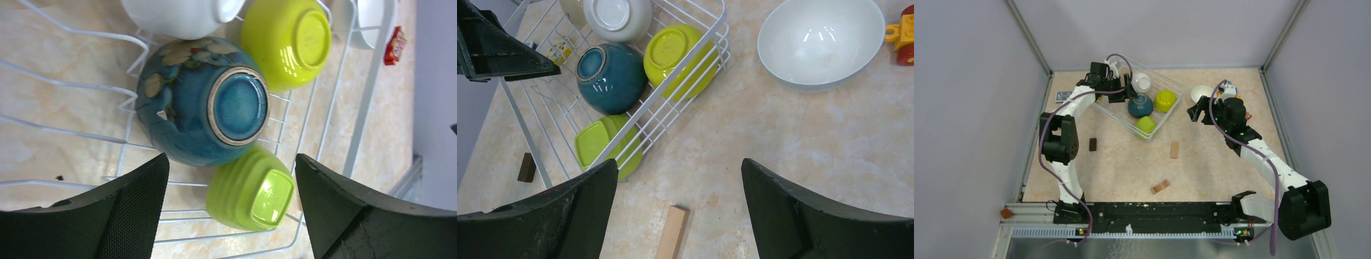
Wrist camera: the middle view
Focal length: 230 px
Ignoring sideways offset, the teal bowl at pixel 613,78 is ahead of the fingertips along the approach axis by 8 inches.
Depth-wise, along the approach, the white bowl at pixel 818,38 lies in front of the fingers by 7 inches.
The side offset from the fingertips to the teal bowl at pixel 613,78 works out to 4 inches to the left.
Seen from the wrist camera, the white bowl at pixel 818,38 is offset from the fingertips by 7 inches to the right.
